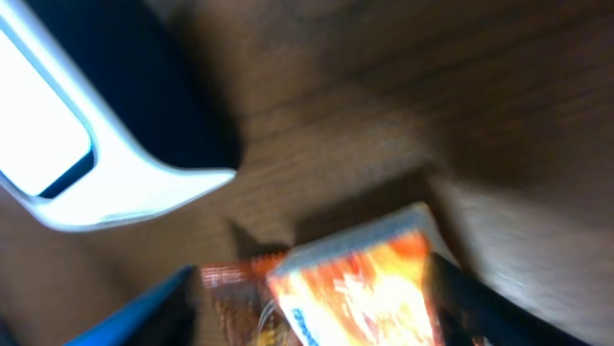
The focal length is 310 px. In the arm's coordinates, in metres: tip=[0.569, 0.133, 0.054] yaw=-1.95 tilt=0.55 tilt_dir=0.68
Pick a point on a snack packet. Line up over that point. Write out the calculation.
Snack packet: pixel (346, 283)
Going straight down, the gripper lands at: (336, 254)
Gap right in the picture ≈ 0.004 m
Gap up in the picture ≈ -0.011 m
Picture right, in the arm's axes = (cos(yaw), sin(yaw)) = (cos(-1.95), sin(-1.95)) = (-0.370, -0.929)
Picture up, in the arm's axes = (-sin(yaw), cos(yaw)) = (0.929, -0.370)
Move = gap right × picture right + gap up × picture up = 0.004 × (-0.370, -0.929) + (-0.011) × (0.929, -0.370) = (-0.012, 0.000) m
Target = tip + move = (0.569, 0.133) + (-0.012, 0.000) = (0.557, 0.133) m
Length of the move = √((-0.012)² + 0.000²) = 0.012 m
Lined up before moving (within 0.02 m)? 0.012 < 0.02, so yes
